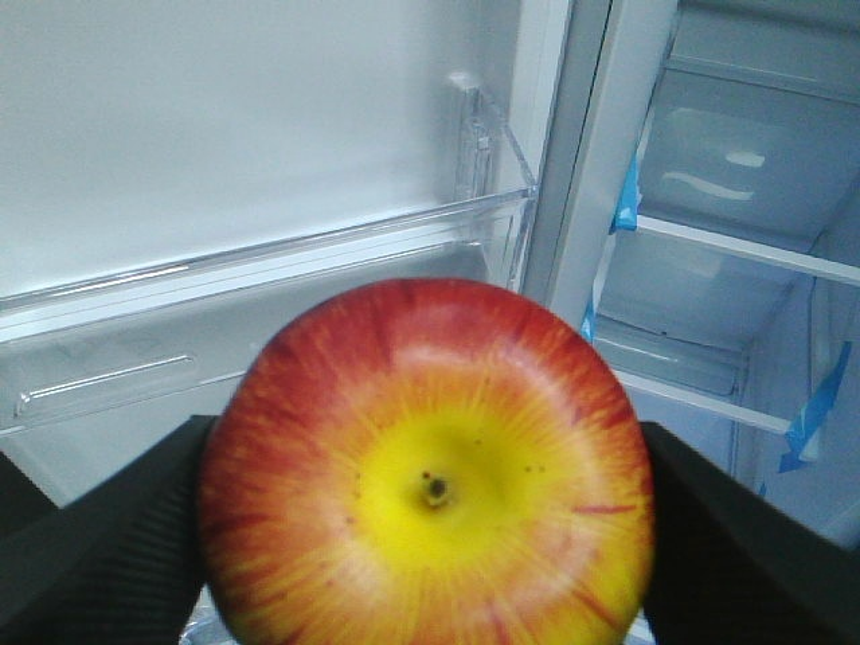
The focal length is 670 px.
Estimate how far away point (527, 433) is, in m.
0.09
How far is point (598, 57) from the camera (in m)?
0.38
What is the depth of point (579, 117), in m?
0.40
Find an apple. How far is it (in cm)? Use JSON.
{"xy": [425, 470], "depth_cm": 9.1}
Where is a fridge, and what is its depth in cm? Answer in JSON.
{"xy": [613, 151], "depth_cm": 47.2}
